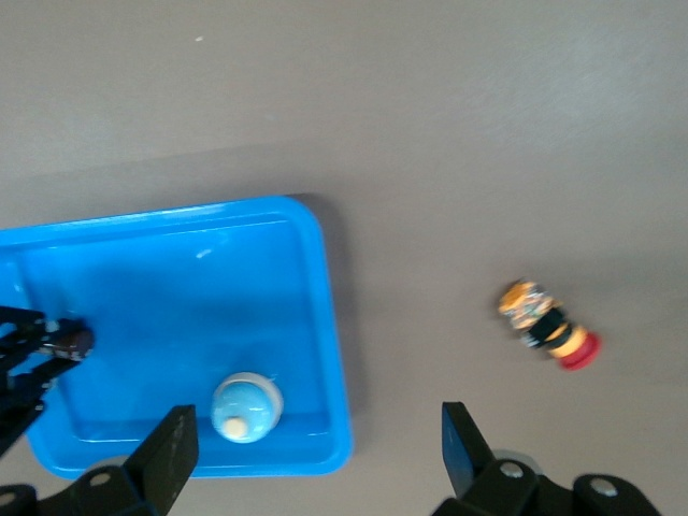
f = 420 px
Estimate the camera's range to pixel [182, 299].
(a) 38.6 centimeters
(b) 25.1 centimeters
a

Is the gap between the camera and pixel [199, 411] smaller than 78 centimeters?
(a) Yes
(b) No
a

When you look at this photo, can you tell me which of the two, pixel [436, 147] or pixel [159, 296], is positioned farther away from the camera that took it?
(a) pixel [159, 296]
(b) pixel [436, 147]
a

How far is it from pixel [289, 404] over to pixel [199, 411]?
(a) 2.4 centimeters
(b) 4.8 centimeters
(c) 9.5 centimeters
c

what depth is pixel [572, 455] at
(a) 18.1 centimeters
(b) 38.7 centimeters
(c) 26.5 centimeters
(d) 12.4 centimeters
b

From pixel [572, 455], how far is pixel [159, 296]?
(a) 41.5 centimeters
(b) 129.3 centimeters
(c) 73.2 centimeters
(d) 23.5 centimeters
a

